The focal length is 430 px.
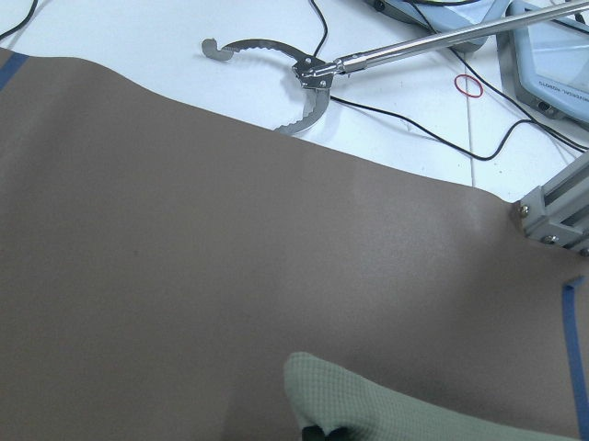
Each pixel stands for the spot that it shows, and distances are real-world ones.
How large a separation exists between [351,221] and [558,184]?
5.58 inches

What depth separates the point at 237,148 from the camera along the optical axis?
0.290 metres

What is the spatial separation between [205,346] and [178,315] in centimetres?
2.2

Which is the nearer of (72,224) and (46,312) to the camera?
(46,312)

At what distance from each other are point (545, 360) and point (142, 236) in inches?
10.08

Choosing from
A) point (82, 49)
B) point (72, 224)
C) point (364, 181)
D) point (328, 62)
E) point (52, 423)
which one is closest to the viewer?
point (52, 423)

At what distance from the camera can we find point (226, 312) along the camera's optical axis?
0.233 m

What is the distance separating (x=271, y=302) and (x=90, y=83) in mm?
192

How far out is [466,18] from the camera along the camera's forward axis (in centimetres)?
59.1

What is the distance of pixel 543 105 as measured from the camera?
0.572 metres

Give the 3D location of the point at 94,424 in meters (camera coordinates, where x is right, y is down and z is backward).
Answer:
(-0.091, 0.091, -0.192)

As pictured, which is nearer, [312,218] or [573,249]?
[312,218]

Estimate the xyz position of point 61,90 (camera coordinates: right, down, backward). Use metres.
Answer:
(-0.153, -0.087, -0.279)

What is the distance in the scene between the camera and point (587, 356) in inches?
10.84

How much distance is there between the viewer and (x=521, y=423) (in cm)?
24.2

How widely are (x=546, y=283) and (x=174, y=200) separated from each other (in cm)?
25.6

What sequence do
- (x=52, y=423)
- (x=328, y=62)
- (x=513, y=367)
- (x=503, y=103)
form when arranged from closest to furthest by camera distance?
1. (x=52, y=423)
2. (x=513, y=367)
3. (x=328, y=62)
4. (x=503, y=103)

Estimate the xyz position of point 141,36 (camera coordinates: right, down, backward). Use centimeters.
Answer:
(-17.0, -20.7, -47.3)

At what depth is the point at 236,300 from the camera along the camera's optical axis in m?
0.238

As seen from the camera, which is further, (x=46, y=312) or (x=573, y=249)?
(x=573, y=249)

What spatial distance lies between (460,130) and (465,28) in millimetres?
136

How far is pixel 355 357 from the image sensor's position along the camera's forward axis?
238 millimetres

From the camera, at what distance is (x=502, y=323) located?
272 millimetres
